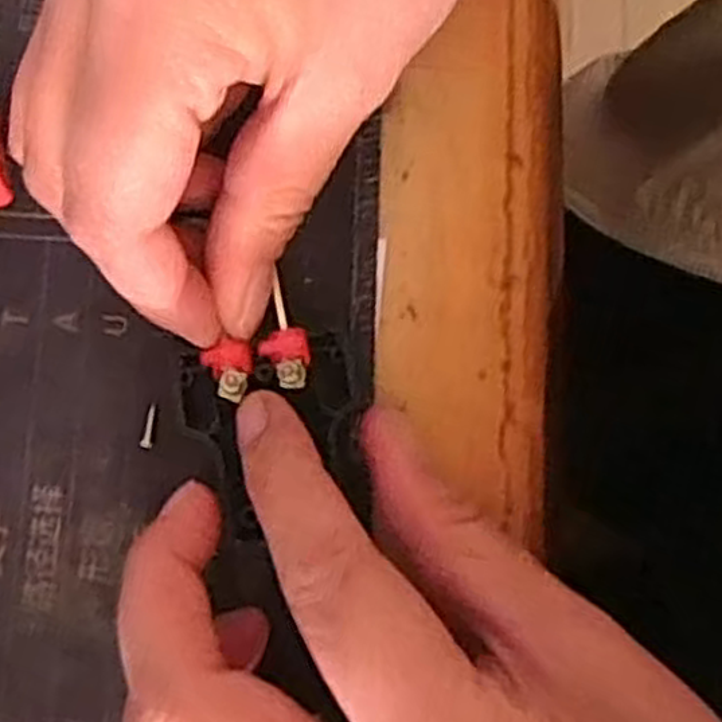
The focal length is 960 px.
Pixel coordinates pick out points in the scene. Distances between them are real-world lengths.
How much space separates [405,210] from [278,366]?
0.05 meters

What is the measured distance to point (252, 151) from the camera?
0.19 m

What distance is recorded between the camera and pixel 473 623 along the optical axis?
201 mm

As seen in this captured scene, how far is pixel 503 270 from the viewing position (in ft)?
0.78

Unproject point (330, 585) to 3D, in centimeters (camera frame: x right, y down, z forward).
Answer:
(-0.6, 3.8, 17.3)

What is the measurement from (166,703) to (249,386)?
0.221 ft

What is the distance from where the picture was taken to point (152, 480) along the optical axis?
0.710 ft

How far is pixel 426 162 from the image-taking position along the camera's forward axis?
0.767ft

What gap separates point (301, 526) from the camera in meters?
0.18

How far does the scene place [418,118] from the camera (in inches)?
9.18

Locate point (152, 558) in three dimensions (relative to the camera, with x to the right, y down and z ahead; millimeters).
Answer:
(-40, 37, 185)

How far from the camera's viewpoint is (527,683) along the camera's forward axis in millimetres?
191

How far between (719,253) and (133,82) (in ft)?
0.76

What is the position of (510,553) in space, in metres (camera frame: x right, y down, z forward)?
(0.029, 0.037, 0.204)

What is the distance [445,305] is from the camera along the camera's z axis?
0.23 meters

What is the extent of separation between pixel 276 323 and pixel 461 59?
8.3 centimetres
